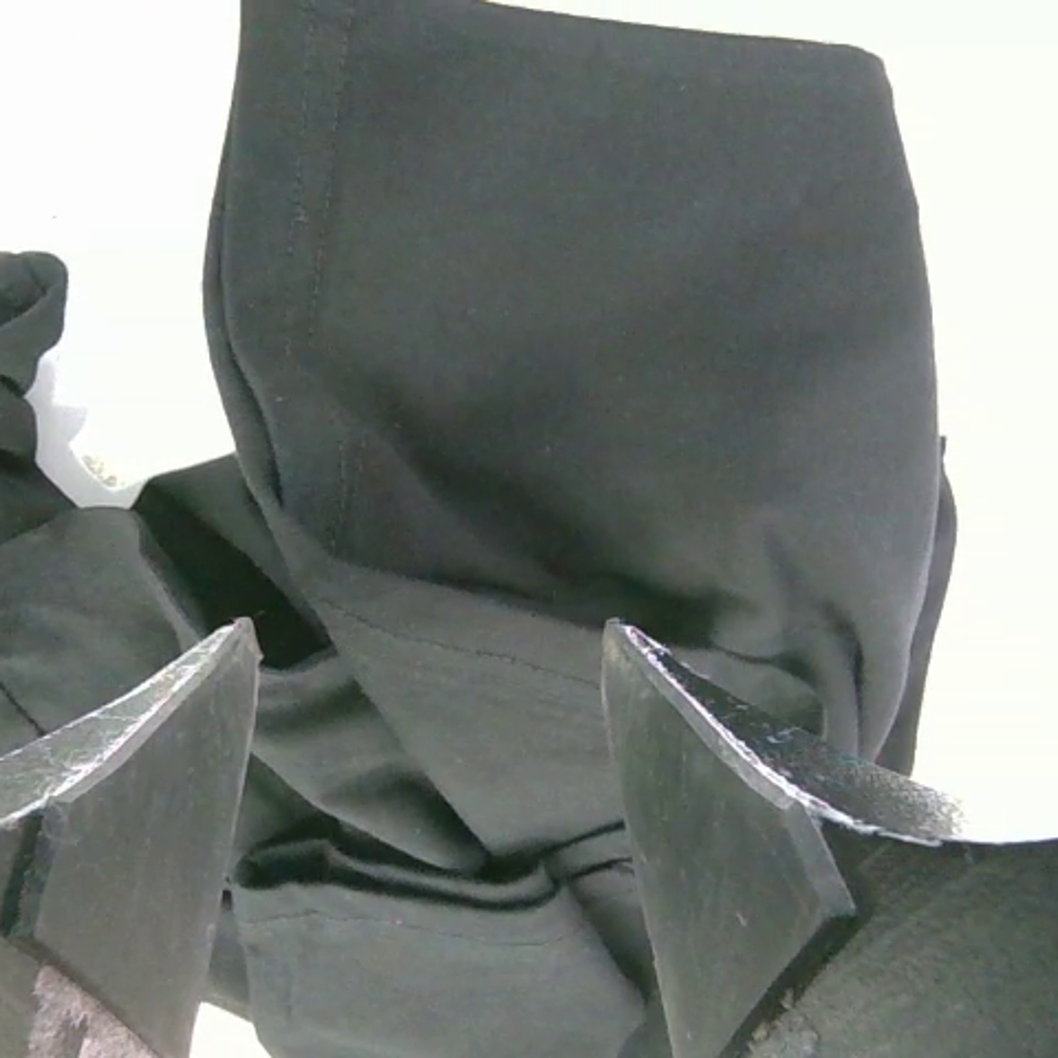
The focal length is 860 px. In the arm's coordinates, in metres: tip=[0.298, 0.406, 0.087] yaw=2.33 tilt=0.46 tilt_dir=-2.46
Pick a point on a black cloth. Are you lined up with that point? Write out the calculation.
Black cloth: at (569, 298)
Spot straight below the gripper: (419, 541)
Gap right in the image ~ 0.033 m
Gap up in the image ~ 0.051 m
Image right, in the arm's axes = (cos(yaw), sin(yaw)) = (cos(2.33), sin(2.33)) = (-0.688, 0.725)
Image up, in the arm's axes = (-sin(yaw), cos(yaw)) = (-0.725, -0.688)
Move = gap right * image right + gap up * image up = 0.033 * (-0.688, 0.725) + 0.051 * (-0.725, -0.688) = (-0.060, -0.011) m
New position = tip + move = (0.298, 0.406) + (-0.060, -0.011) = (0.238, 0.395) m
Length of the move = sqrt((-0.060)**2 + (-0.011)**2) = 0.061 m
Lined up (within 0.02 m)? 0.061 >= 0.02, so no
